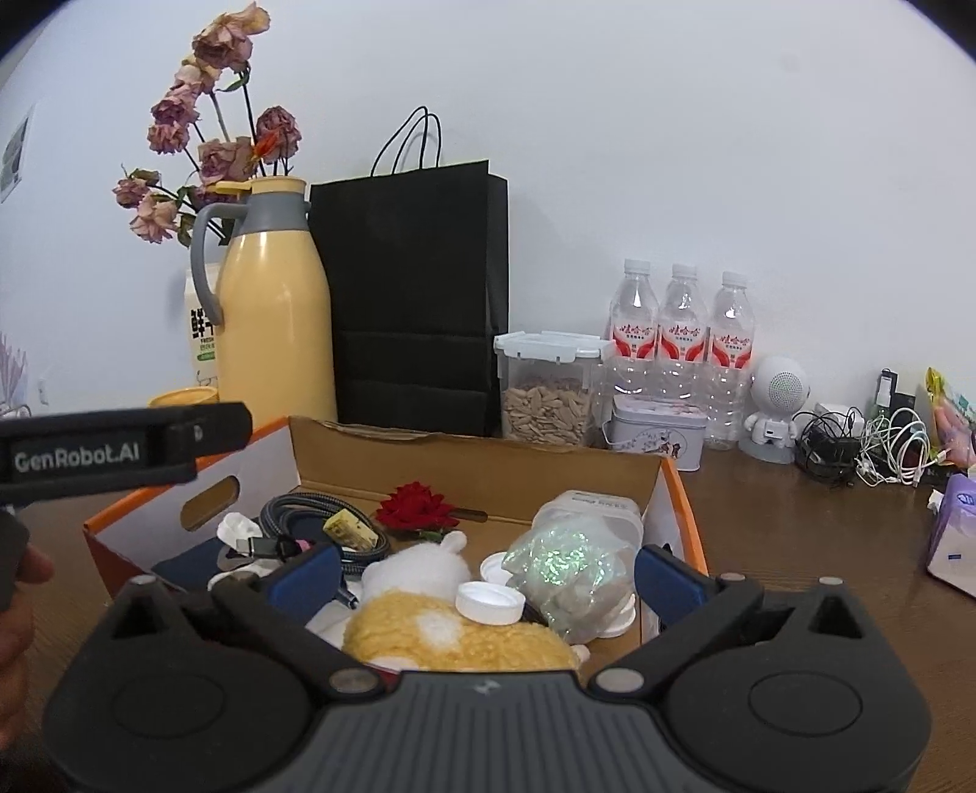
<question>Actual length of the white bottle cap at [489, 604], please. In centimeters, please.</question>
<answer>Around 2.9 cm</answer>
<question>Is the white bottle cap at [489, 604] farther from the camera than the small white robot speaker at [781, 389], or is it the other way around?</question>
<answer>The small white robot speaker</answer>
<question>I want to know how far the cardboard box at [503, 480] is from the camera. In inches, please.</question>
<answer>Around 13.8 in</answer>
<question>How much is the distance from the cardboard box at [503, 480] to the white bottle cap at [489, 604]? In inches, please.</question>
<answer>Around 6.8 in</answer>
